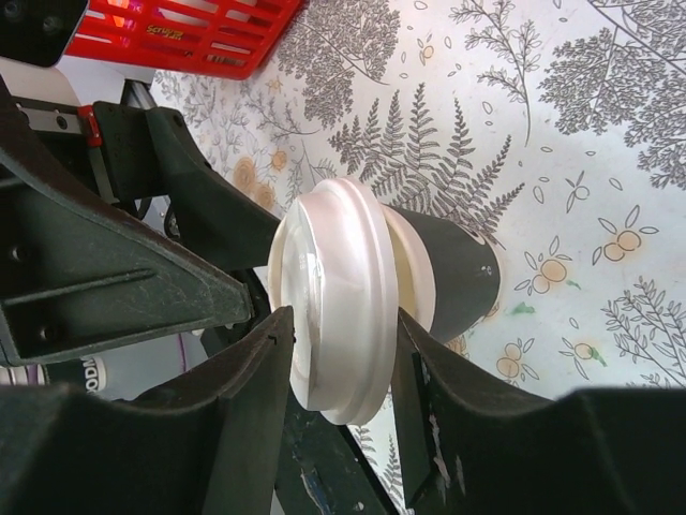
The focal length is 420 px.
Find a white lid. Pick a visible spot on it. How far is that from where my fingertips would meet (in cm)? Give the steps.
Where the fingertips would meet: pixel (339, 316), depth ~ 14.9 cm
White lid: pixel (332, 265), depth ~ 14.1 cm
Forward = object depth - fingertip depth = 14.1 - 14.9 = -0.8 cm
Right of the fingertips ~ -0.2 cm
Down from the fingertips ~ -1.8 cm
Straight-line distance = sqrt(forward**2 + right**2 + down**2) = sqrt((-0.8)**2 + (-0.2)**2 + (-1.8)**2) = 2.0 cm
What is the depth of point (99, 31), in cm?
28.3
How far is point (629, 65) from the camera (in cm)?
19.4
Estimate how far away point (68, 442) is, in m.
0.035
